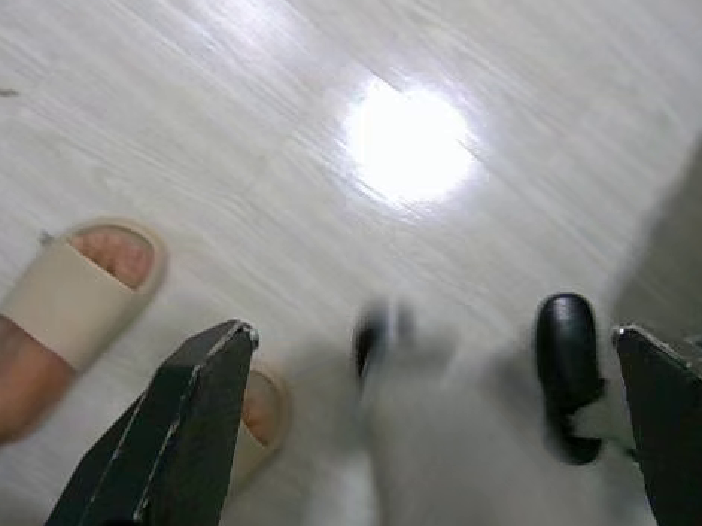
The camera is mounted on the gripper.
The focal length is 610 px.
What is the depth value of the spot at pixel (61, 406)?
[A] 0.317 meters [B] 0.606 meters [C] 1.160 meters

B

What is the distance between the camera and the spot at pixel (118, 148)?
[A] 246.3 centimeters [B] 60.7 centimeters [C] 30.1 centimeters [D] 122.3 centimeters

B

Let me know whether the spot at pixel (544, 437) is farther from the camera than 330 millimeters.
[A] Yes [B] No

A

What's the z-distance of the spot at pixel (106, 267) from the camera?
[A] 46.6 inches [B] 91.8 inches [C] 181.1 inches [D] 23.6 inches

D

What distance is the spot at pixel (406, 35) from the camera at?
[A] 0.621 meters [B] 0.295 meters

A

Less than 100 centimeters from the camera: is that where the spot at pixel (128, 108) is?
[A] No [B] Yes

B

